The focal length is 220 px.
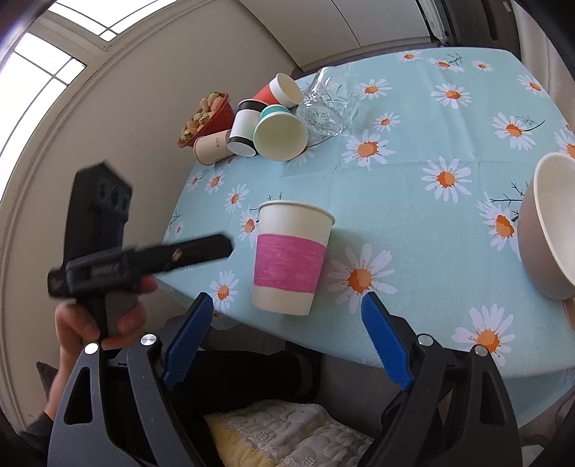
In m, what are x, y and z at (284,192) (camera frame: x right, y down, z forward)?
(0.000, -0.062, 0.290)

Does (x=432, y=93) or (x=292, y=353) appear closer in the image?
(x=432, y=93)

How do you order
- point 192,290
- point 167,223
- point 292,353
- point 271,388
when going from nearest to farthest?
point 192,290, point 271,388, point 292,353, point 167,223

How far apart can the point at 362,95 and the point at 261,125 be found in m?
0.171

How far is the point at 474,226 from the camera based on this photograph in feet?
0.454

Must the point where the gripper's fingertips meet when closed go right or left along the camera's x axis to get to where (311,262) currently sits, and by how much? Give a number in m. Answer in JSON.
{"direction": "right", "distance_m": 0.020}

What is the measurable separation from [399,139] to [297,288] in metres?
0.203

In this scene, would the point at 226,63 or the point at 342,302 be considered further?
the point at 226,63

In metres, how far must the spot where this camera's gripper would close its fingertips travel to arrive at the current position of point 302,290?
0.050

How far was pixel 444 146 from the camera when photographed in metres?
0.177

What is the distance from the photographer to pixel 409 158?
19.9 centimetres

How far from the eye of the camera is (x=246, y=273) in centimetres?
27.5

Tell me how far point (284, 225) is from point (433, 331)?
150 millimetres

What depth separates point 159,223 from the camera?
711 mm

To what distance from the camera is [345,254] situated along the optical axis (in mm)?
208

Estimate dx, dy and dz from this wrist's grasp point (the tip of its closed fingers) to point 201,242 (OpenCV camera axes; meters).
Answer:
(-0.056, -0.034, 0.010)

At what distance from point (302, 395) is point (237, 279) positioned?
42.9 cm

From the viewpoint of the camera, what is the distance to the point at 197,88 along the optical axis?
0.765 meters

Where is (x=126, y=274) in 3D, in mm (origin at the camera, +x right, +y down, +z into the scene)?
(-88, 20, 99)

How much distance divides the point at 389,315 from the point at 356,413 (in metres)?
0.565

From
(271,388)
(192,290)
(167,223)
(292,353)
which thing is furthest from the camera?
(167,223)

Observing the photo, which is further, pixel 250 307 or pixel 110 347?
pixel 250 307

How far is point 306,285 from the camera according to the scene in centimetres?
17.9

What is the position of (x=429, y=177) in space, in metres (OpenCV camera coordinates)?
(0.144, -0.061, 0.180)

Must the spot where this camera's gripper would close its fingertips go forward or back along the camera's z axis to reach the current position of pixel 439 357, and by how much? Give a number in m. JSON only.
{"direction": "back", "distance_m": 0.071}

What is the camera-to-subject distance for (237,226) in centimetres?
32.3

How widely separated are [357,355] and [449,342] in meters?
0.080
